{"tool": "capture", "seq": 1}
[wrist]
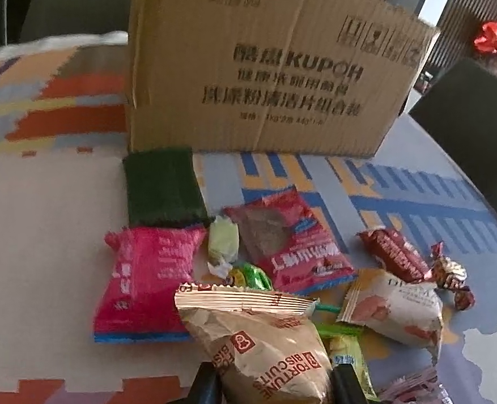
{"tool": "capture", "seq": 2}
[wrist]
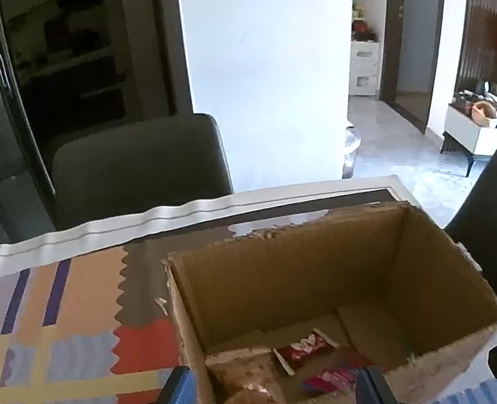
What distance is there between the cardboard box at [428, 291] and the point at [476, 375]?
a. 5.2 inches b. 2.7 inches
a.

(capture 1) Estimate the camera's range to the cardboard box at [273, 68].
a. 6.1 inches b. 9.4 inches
b.

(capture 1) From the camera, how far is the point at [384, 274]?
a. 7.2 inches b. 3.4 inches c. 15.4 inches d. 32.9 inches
a.

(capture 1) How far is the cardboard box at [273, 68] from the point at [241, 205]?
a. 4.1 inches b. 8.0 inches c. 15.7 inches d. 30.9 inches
a.

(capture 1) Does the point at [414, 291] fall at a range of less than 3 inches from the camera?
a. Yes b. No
b.

